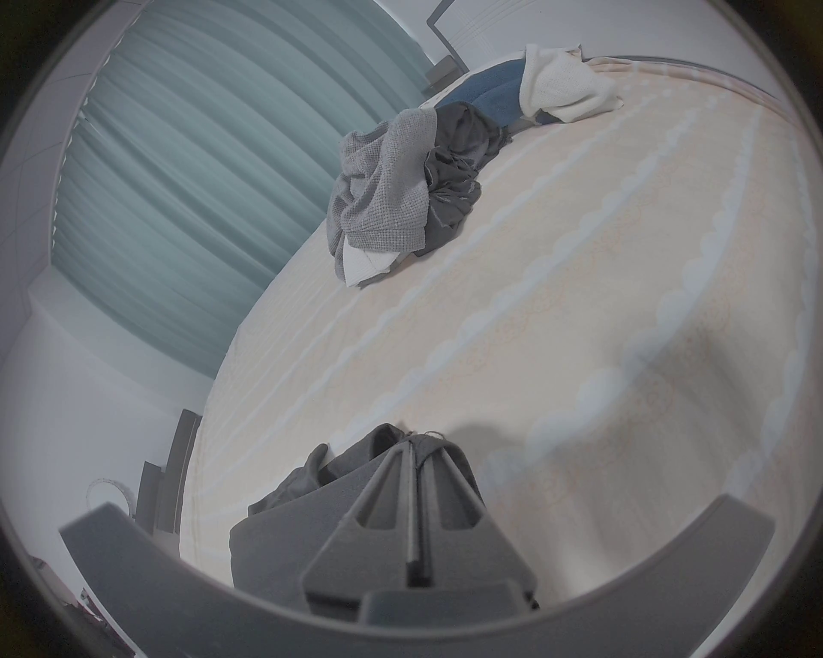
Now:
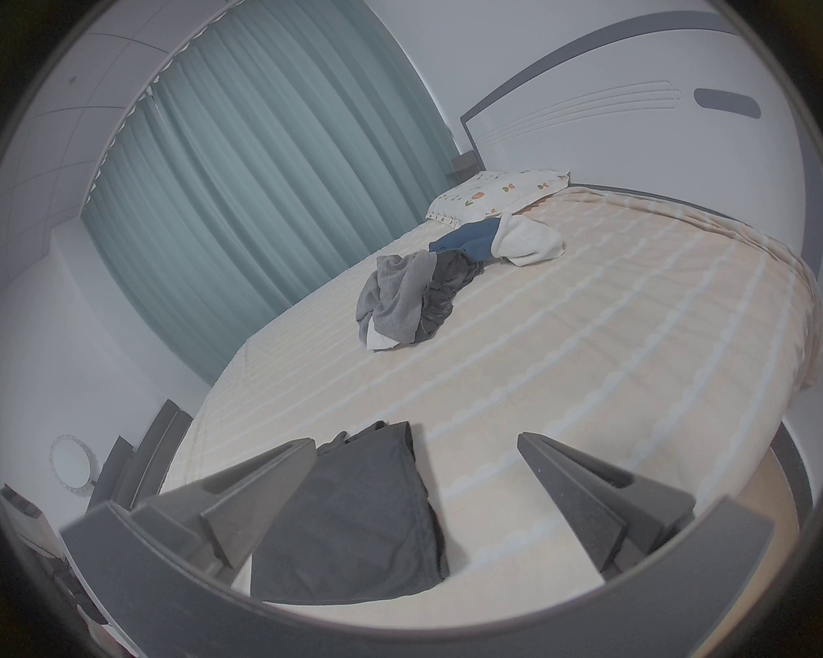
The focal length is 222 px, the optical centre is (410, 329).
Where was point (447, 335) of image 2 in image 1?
[487, 222]
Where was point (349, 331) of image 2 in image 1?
[326, 276]
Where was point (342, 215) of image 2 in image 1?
[310, 160]
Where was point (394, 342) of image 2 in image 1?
[388, 257]
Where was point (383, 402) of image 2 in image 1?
[386, 377]
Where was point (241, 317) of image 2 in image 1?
[230, 304]
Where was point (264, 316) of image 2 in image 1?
[254, 297]
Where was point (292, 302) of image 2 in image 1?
[277, 271]
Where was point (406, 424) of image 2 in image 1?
[453, 441]
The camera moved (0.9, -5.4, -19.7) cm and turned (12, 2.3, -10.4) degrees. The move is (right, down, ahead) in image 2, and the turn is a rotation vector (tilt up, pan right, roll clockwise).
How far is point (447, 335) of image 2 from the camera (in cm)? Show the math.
Same point in image 1: (487, 222)
Lens distortion: too large to triangulate
Estimated depth ~ 39.9 cm
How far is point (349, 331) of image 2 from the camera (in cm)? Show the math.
Same point in image 1: (326, 276)
Lens distortion: small
Without the rotation = (326, 276) rotated by (-12, -2.3, 10.4) degrees = (325, 308)
Shift in x = 325 - 349 = -24 px
Pixels from centre = 325 - 410 = -85 px
Depth = (focal length * move right - pixels from centre * move ahead) / shift = (222 * 0.9 - (-85) * (-19.7)) / (-24) = (199.8 - 1674.5) / (-24) = -1474.7 / (-24) = 61.4 cm
